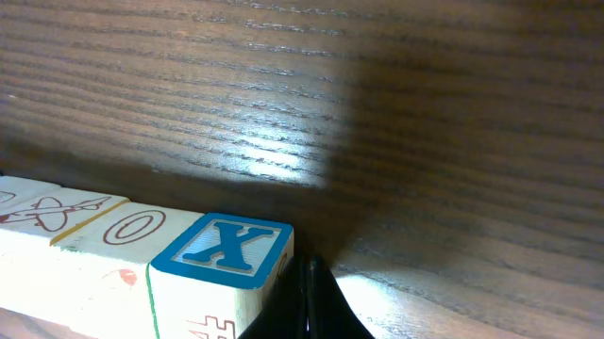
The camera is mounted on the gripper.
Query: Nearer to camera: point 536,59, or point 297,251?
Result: point 536,59
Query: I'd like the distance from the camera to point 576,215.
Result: 7.4 centimetres
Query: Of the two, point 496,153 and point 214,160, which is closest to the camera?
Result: point 496,153
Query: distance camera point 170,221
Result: 9.5 centimetres
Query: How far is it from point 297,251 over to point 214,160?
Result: 3.9 centimetres
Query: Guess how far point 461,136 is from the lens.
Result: 7.5 centimetres
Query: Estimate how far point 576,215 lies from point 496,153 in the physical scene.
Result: 2.5 centimetres
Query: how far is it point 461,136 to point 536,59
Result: 2.2 centimetres
